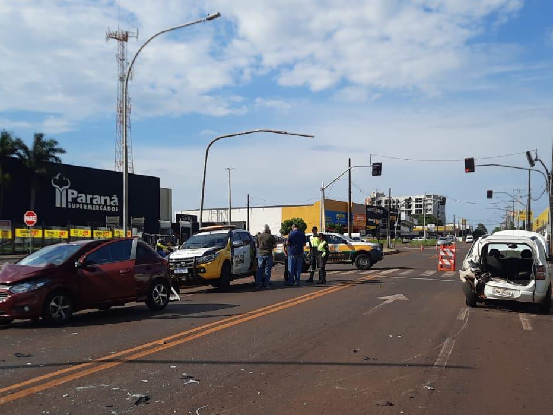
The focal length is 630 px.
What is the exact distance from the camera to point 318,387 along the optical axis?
20.9 feet

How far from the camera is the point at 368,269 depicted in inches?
1074

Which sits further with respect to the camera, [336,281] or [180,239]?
[180,239]

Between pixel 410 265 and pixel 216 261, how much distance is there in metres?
16.2

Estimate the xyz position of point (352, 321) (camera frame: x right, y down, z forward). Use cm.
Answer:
(133, 200, 1104)

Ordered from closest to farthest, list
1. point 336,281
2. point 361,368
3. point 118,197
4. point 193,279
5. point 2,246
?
point 361,368
point 193,279
point 336,281
point 2,246
point 118,197

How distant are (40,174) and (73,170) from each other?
6.11 m

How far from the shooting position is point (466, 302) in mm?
14091

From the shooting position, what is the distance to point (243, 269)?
58.9ft

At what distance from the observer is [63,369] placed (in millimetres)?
6993

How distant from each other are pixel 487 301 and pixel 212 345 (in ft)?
27.0

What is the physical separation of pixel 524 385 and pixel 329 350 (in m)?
2.51

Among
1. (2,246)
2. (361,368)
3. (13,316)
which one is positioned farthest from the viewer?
(2,246)

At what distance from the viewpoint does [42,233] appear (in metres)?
46.8

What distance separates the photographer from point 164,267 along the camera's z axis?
1297 centimetres

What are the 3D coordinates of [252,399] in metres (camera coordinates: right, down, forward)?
(-0.22, 1.78, 5.85)

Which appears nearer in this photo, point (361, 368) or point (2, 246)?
point (361, 368)

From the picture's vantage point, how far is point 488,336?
386 inches

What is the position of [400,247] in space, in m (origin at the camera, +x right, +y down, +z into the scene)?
(15.57, 4.98, 78.79)

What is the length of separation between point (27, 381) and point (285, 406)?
8.96 ft

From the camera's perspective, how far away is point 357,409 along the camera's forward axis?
18.4 feet

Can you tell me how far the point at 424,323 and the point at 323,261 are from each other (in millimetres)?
8930

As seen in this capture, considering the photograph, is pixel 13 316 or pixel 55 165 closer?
pixel 13 316
